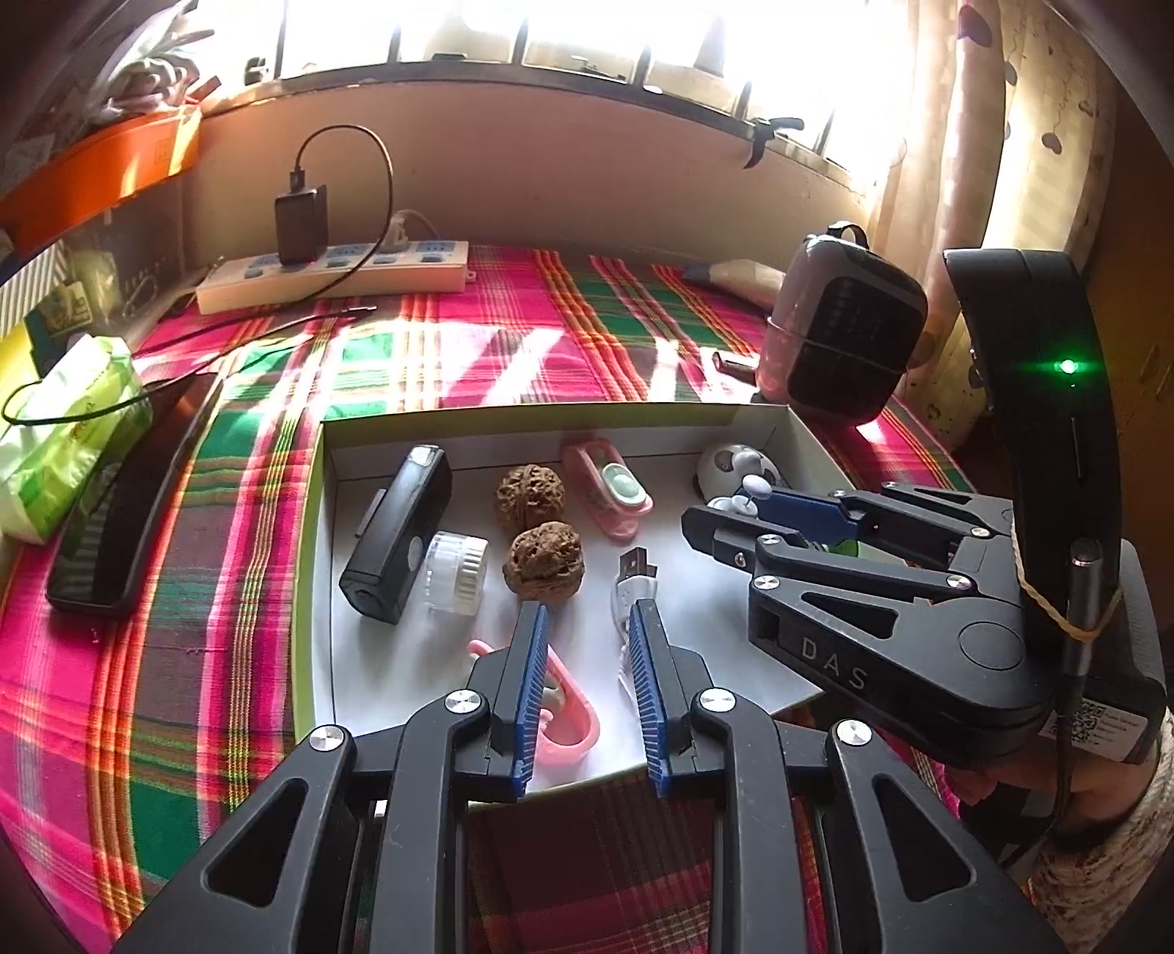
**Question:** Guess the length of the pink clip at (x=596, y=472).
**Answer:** 2 inches

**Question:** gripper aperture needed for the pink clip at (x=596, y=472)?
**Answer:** 1 inch

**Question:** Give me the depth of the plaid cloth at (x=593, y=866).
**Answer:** 4 inches

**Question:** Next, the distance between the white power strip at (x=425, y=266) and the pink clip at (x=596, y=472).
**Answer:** 10 inches

